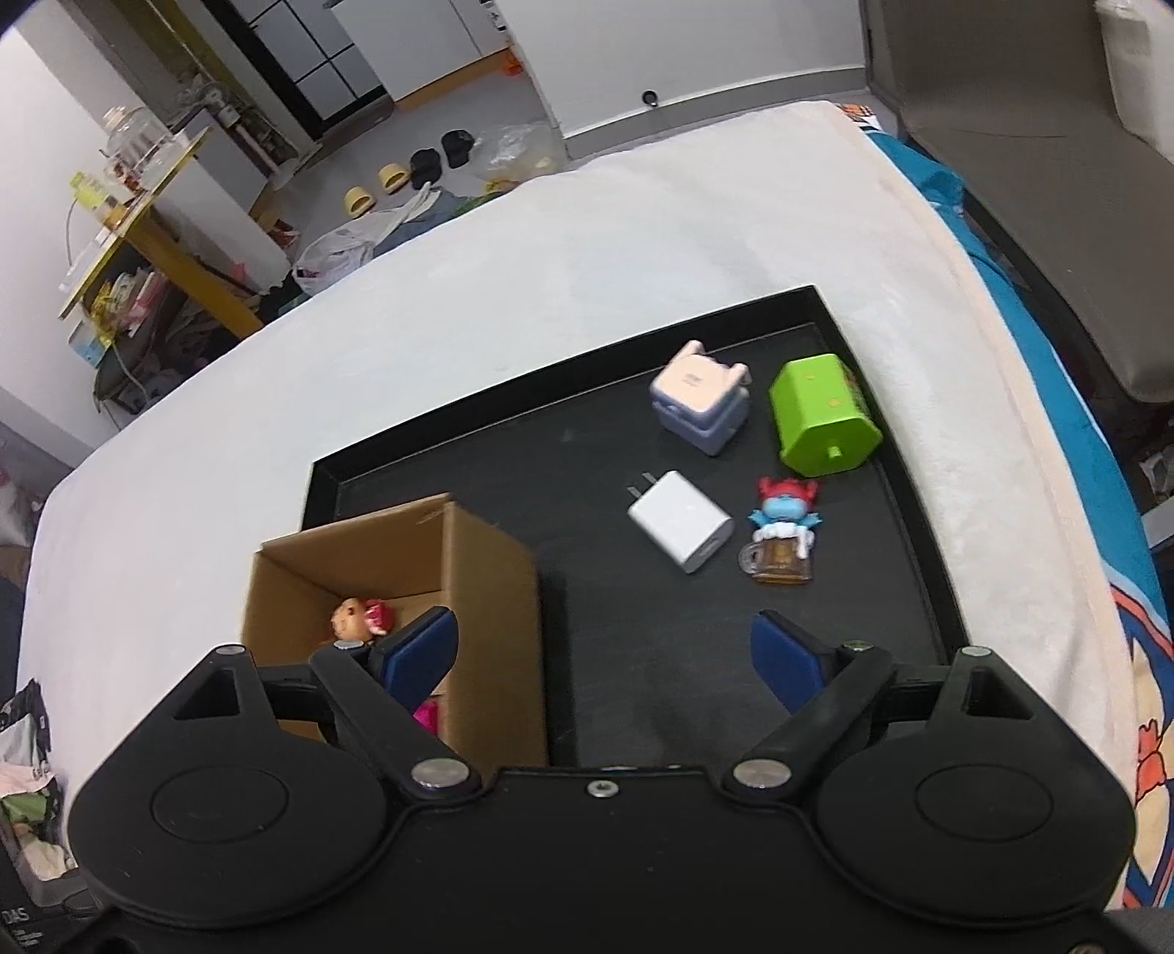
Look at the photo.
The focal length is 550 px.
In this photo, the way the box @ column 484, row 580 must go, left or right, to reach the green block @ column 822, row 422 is right.
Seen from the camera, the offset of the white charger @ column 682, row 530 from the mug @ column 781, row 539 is 50 mm left, 4 mm up and 21 mm forward.
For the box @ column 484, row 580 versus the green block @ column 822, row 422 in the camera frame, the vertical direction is down.
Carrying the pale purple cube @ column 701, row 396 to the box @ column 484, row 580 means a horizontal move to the left in the frame.
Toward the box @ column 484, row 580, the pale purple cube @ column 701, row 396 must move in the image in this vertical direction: down.
